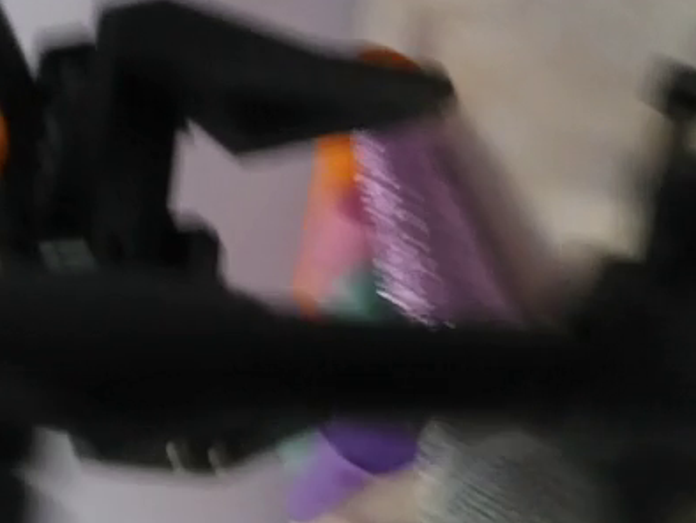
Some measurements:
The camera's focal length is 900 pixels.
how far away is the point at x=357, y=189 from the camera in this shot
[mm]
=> About 417 millimeters
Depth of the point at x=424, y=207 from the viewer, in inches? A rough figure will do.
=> About 13 inches
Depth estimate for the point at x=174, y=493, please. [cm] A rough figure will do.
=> About 68 centimeters
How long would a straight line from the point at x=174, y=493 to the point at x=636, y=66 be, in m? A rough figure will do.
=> About 0.53 meters
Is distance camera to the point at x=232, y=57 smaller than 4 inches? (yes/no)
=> No
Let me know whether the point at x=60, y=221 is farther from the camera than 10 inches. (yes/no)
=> No
